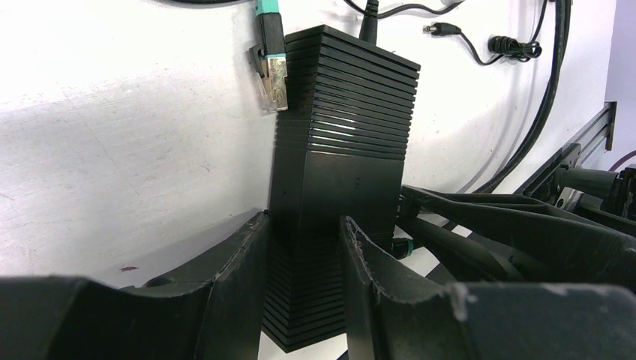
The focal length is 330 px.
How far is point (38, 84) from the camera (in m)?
0.097
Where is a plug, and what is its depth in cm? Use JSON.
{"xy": [442, 29], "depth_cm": 21.5}
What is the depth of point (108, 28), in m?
0.105
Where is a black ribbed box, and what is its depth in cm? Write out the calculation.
Location: (343, 127)
Edge pixels: (322, 339), (354, 38)
Size in pixels = √((354 - 322)² + (339 - 38)²) = 303 px
True size ≈ 14.0 cm
Depth = focal length · true size / size in pixels = 330 · 14.0 / 303 = 15.2 cm
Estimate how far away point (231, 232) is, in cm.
14.6
